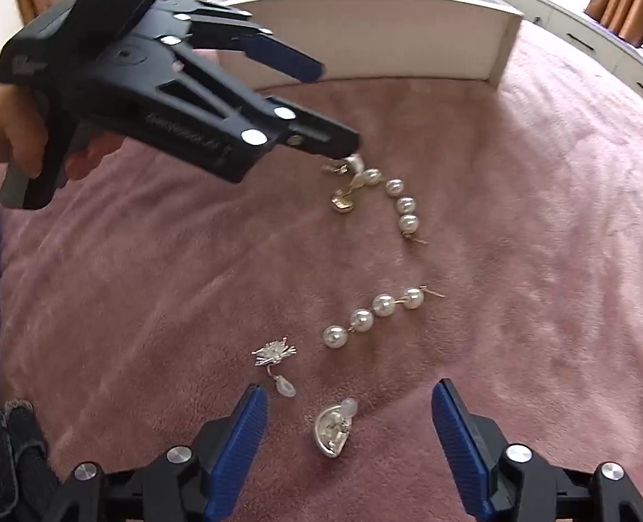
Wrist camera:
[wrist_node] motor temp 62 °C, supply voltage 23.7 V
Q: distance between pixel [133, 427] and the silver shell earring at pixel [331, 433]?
10.5 centimeters
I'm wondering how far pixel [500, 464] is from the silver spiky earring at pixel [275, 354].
12.0 centimeters
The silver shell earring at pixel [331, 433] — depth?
14.2 centimeters
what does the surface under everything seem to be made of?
it looks like a soft, plush fleece fabric.
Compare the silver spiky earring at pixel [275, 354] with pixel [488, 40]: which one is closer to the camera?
the silver spiky earring at pixel [275, 354]
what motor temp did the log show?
62 °c
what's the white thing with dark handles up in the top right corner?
it looks like a white cabinet with drawers.
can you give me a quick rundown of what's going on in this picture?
several pieces of jewelry, including dangly strands of pearly beads, are spread out on a fuzzy pink surface. a hand at the left holds a black gripper with blue pads over them, and another pair of similar gripper fingers comes in from the bottom edge. there's a pale box-like thing and some white drawers in the background.
